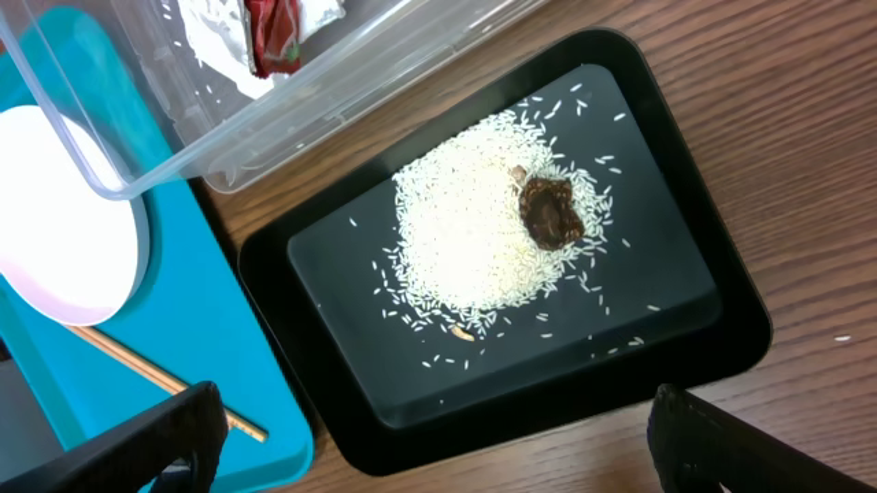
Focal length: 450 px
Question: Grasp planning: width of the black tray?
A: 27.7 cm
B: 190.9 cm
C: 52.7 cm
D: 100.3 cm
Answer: A

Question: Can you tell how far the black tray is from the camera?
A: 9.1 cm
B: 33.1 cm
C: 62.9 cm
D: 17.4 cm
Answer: B

